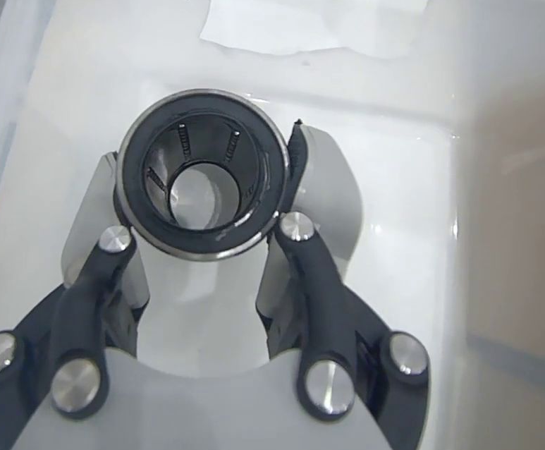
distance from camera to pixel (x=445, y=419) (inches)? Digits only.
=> 7.2
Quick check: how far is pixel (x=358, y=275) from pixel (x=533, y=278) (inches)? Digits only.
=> 2.7
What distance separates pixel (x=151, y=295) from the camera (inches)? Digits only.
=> 6.2
